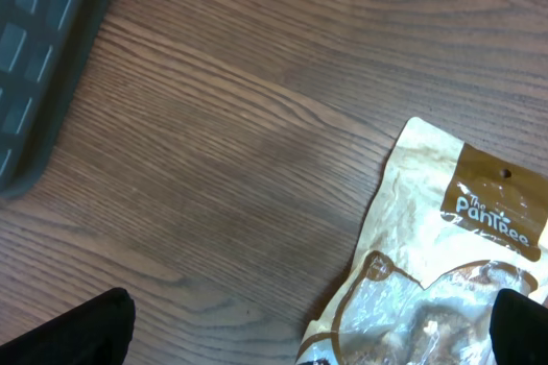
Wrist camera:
Operator: How far away is the packet from the hand's fingertips?
(a) 16.7 cm
(b) 26.9 cm
Robot: (a) 16.7 cm
